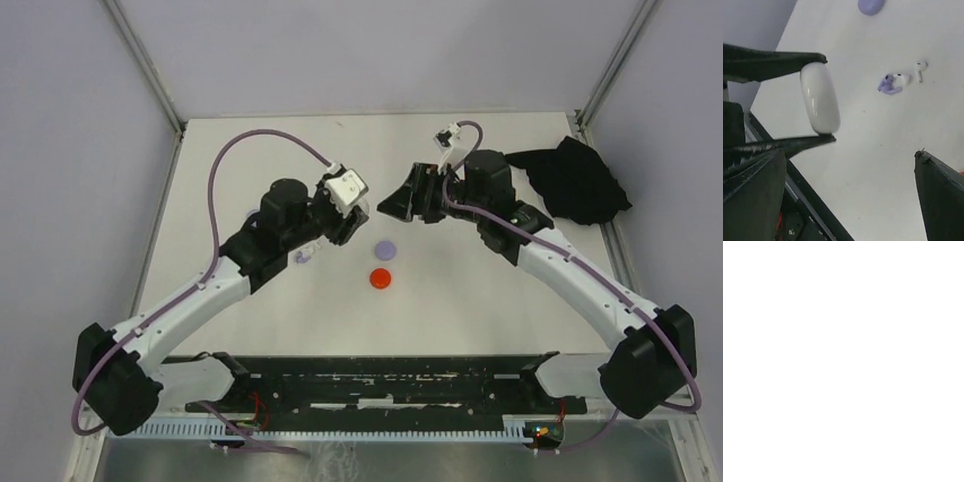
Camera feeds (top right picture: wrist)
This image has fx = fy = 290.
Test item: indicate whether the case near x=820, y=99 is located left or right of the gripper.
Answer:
Left.
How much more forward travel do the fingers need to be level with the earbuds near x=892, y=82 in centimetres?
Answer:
Approx. 25.3 centimetres.
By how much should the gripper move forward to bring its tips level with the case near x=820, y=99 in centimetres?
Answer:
Approx. 4.1 centimetres.
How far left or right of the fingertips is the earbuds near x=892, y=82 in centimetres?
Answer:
6.4 centimetres right.
